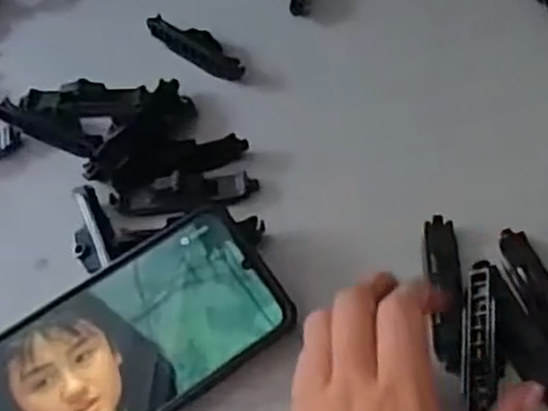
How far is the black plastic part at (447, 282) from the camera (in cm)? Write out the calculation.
Edges: (436, 215), (454, 374)
Physical span ≈ 8.4 cm
Span in pixels = √((454 − 436)² + (374 − 215)²) = 160 px
Focal length ≈ 730 px
Depth = focal length × physical span / span in pixels = 730 × 8.4 / 160 = 38.3 cm
